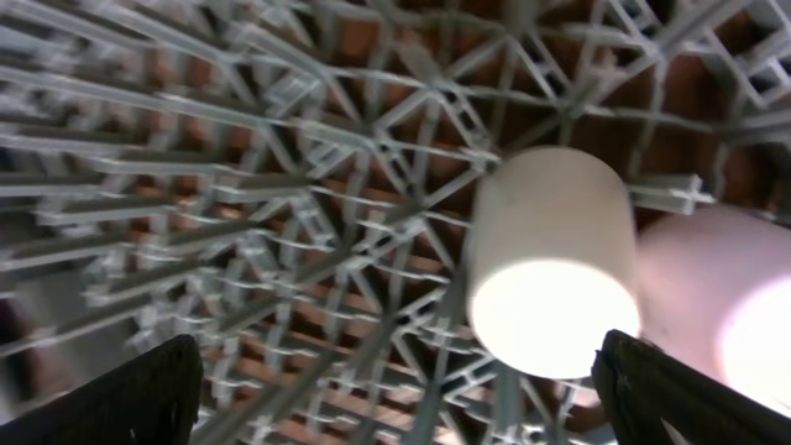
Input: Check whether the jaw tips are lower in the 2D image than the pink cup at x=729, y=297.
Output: Yes
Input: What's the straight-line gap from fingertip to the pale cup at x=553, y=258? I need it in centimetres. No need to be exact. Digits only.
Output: 8
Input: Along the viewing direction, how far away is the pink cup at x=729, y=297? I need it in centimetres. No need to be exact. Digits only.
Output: 14
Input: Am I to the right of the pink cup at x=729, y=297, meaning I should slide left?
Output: No
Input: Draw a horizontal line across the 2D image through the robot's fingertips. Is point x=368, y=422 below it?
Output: Yes
